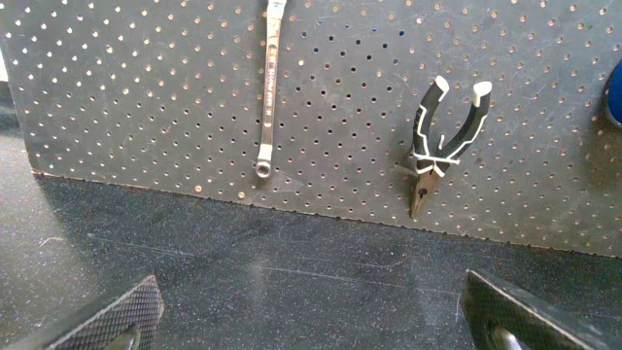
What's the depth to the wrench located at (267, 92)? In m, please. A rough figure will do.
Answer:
0.32
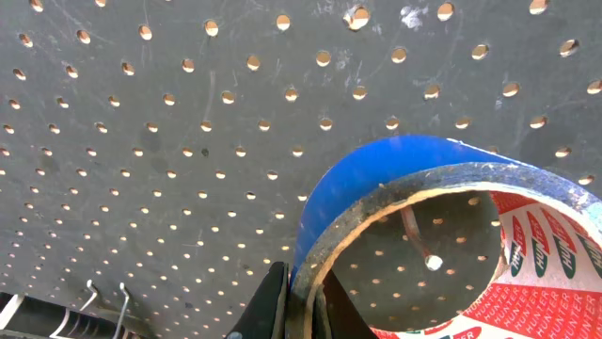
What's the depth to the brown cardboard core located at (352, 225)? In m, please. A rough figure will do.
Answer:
0.07
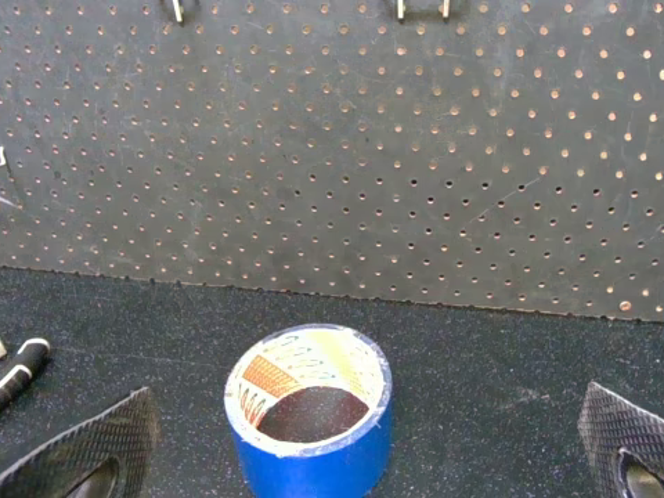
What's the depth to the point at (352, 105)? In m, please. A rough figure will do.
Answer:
0.32
